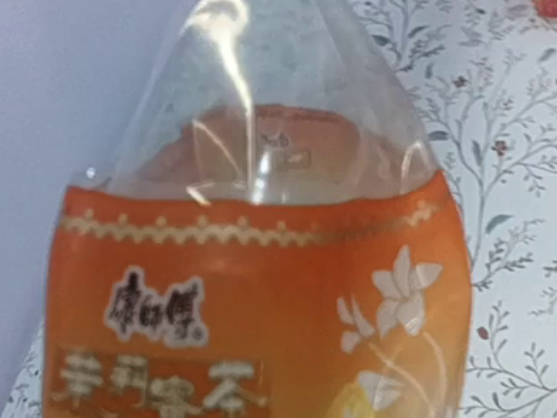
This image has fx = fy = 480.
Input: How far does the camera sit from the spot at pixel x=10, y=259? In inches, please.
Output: 23.8 inches
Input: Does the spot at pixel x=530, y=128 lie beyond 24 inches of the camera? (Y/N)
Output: N
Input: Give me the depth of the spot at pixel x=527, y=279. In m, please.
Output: 0.341 metres
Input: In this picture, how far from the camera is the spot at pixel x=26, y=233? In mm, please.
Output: 619 millimetres
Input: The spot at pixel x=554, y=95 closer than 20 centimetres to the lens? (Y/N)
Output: N
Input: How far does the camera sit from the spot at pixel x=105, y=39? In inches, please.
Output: 26.5 inches
